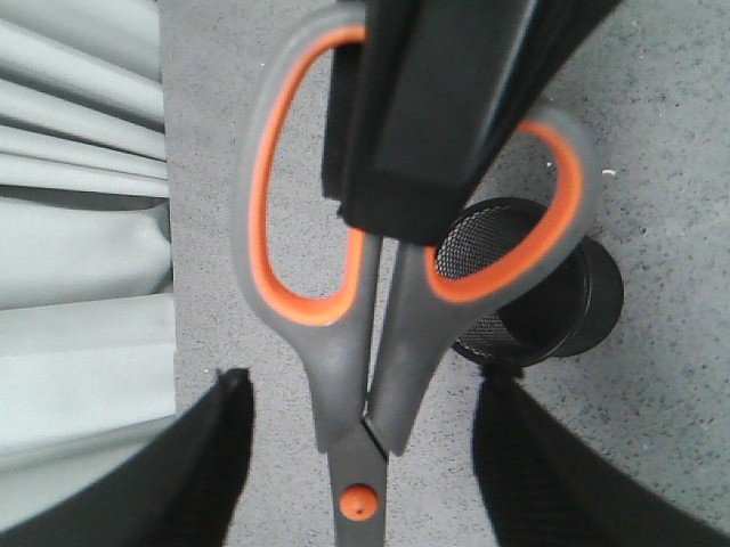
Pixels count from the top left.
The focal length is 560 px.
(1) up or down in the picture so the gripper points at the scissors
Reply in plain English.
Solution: Go down to aim at the scissors.
